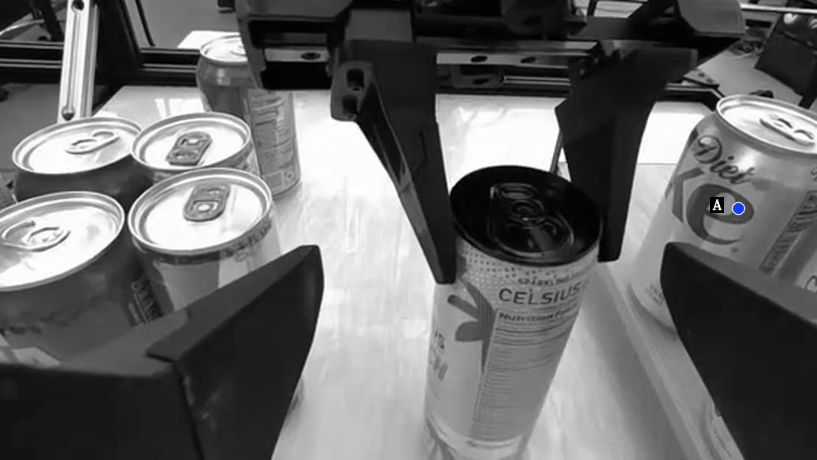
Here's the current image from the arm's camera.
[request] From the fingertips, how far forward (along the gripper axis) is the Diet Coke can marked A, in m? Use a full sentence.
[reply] For the fingertips to be even with the Diet Coke can marked A, the arm must advance 0.103 meters.
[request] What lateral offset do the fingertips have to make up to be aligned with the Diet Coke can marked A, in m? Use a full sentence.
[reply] Measured sideways from the fingers, the position of the Diet Coke can marked A is 0.122 meters right.
